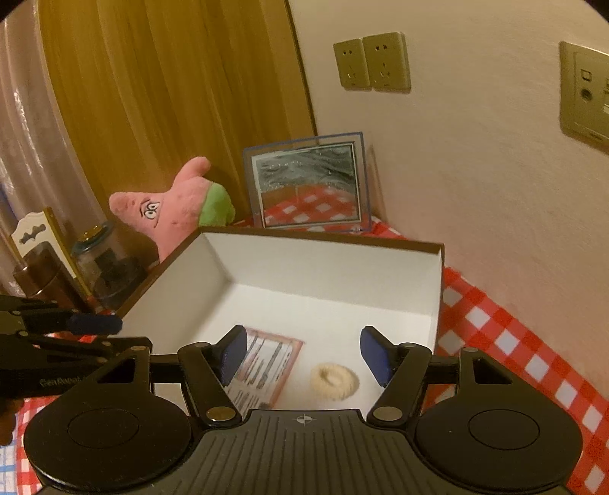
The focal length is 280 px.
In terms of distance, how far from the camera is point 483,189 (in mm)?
285

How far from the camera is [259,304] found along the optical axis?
418 millimetres

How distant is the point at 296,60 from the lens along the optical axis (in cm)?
49.2

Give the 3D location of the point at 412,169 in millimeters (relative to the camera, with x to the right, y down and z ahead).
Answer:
(163, -142, 392)

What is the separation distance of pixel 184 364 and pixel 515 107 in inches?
13.00

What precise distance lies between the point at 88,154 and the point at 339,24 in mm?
511

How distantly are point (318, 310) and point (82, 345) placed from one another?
299 millimetres

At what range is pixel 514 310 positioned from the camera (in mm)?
299

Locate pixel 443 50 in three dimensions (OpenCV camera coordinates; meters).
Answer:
(0.160, -0.245, 0.229)

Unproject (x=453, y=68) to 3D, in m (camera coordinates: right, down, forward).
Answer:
(0.169, -0.222, 0.235)

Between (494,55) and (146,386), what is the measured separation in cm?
35.4

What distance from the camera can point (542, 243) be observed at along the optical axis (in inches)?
9.06

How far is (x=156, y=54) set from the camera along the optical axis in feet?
1.205

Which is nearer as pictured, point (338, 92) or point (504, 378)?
point (504, 378)

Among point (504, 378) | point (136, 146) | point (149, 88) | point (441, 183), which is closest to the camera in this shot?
point (504, 378)

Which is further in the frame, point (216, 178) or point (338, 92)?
point (216, 178)

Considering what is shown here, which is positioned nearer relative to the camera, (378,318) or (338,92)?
(378,318)

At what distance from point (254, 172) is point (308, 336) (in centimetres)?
30.5

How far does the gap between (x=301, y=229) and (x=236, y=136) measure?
239mm

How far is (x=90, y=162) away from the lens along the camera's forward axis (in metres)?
0.411

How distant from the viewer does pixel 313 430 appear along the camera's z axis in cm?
5.3

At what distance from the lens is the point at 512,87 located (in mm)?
183

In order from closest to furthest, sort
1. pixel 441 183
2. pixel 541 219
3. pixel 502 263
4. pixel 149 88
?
pixel 541 219
pixel 502 263
pixel 441 183
pixel 149 88
